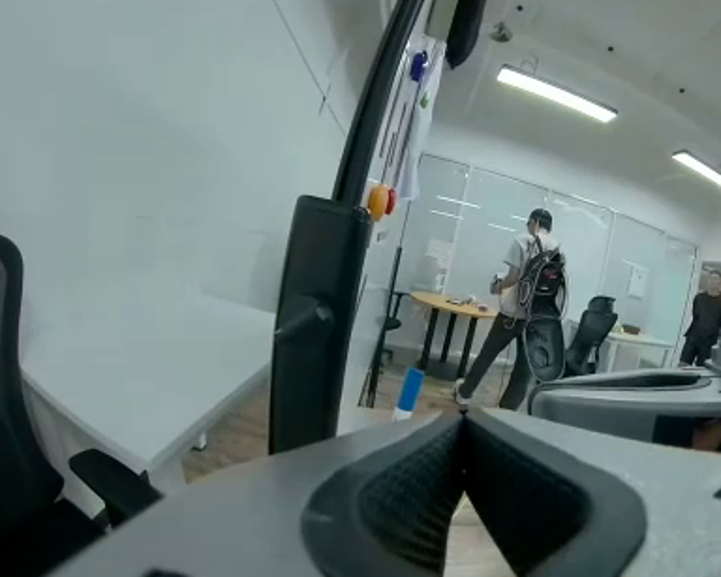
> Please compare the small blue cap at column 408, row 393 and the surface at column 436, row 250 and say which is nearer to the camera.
the small blue cap at column 408, row 393
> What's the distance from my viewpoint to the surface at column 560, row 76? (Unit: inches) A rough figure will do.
roughly 88 inches
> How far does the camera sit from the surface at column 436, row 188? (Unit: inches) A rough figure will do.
roughly 129 inches
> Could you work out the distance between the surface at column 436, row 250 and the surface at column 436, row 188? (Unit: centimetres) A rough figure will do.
roughly 78 centimetres
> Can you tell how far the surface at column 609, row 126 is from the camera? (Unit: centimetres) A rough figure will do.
roughly 246 centimetres
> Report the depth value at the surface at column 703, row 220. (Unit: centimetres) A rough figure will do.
roughly 230 centimetres
